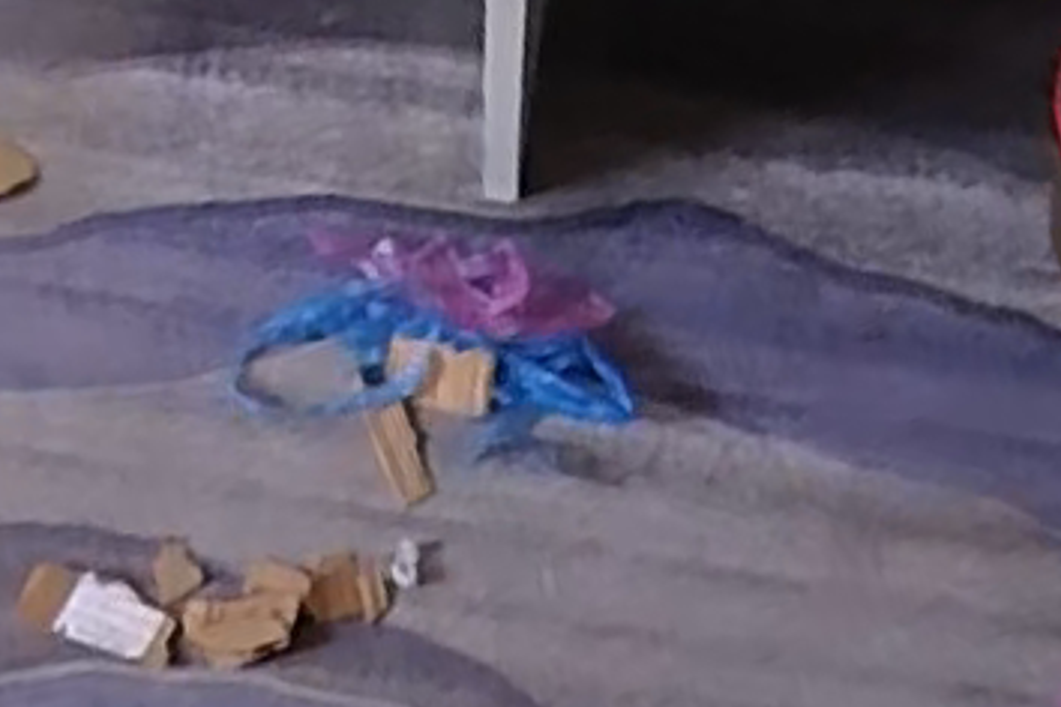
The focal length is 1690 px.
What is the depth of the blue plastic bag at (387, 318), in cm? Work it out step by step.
Edges: (248, 333), (636, 408)
True span ≈ 32.6 cm
Span in pixels = sqrt((636 - 248)^2 + (408 - 333)^2) = 395 px
Distance from the camera = focal length * true span / span in pixels = 1690 * 32.6 / 395 = 139.5 cm
